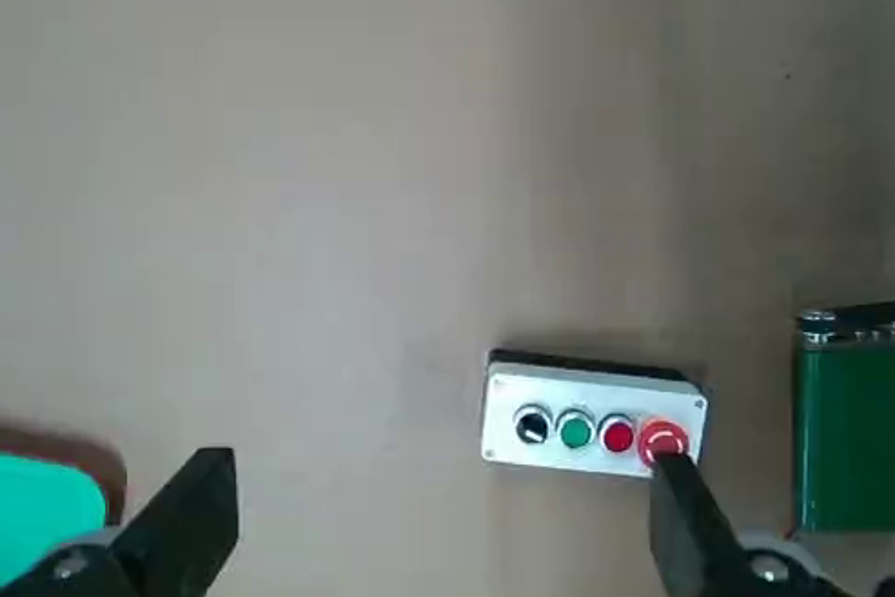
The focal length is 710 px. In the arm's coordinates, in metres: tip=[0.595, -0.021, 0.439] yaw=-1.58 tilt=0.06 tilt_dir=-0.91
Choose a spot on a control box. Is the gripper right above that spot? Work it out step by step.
Control box: pixel (592, 420)
Going straight down, the gripper lands at: (461, 245)
Gap right in the image ≈ 0.100 m
Gap up in the image ≈ -0.128 m
Image right, in the arm's axes = (cos(yaw), sin(yaw)) = (cos(-1.58), sin(-1.58)) = (-0.009, -1.000)
Image up, in the arm's axes = (-sin(yaw), cos(yaw)) = (1.000, -0.009)
Move = gap right · image right + gap up · image up = 0.100 · (-0.009, -1.000) + (-0.128) · (1.000, -0.009) = (-0.129, -0.099) m
Goal = tip + move = (0.595, -0.021) + (-0.129, -0.099) = (0.466, -0.120) m
Length of the move = √((-0.129)² + (-0.099)²) = 0.163 m
Lined up (within 0.02 m)? 0.163 ≥ 0.02, so no
